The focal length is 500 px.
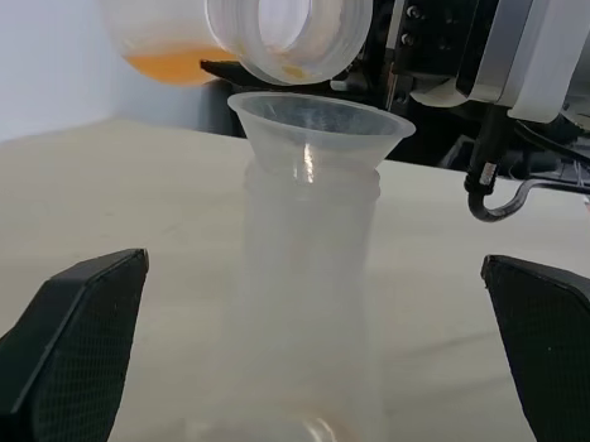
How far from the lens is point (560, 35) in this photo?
0.172 m

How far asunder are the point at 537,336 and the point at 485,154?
0.143 metres

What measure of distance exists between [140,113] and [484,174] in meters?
0.740

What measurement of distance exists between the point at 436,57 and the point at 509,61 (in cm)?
2.6

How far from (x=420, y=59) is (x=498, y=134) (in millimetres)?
46

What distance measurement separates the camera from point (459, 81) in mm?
192

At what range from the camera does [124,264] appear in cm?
8.7

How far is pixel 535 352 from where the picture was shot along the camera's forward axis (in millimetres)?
83

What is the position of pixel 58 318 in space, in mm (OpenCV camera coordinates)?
(-32, 13, 66)

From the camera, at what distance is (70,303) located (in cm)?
6.9

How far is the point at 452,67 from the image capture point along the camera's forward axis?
0.625 ft

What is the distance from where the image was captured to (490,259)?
0.105 m

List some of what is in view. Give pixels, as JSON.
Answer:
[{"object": "funnel", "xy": [316, 133]}, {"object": "bottle", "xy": [300, 350]}]

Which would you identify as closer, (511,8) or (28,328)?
(28,328)

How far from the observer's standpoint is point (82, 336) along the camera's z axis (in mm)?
69

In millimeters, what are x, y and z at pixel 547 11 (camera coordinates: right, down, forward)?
(84, -70, 170)
